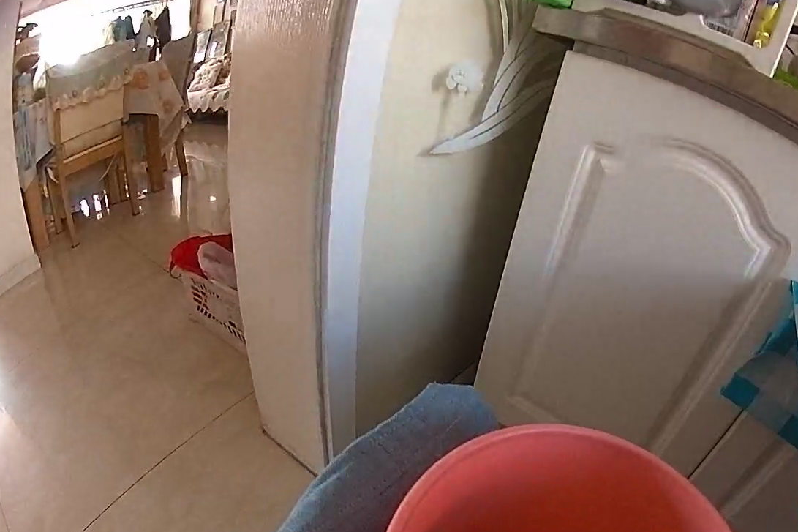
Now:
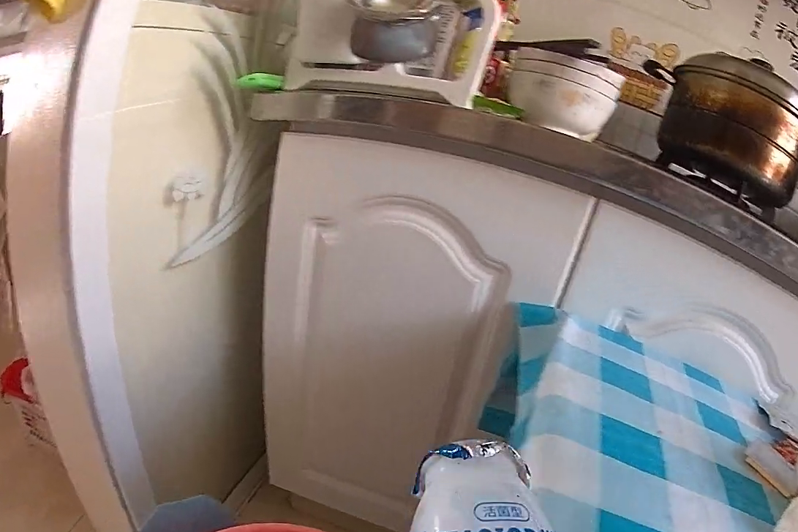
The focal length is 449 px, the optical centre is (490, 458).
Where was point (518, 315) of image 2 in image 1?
[792, 293]
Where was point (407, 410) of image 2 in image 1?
[651, 359]
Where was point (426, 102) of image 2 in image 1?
[729, 60]
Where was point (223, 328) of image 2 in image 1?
[462, 233]
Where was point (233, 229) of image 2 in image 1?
[496, 133]
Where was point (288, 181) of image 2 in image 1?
[569, 100]
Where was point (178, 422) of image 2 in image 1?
[397, 317]
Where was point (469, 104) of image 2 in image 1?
[772, 75]
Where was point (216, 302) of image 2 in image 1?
[462, 205]
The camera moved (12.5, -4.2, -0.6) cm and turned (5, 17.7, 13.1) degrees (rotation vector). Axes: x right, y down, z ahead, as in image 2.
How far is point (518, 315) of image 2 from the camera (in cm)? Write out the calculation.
Match in image 1: (792, 293)
Lens distortion: too large to triangulate
Depth ≈ 51.0 cm
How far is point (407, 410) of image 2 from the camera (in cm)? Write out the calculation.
Match in image 1: (651, 359)
Lens distortion: too large to triangulate
Depth ≈ 64.1 cm
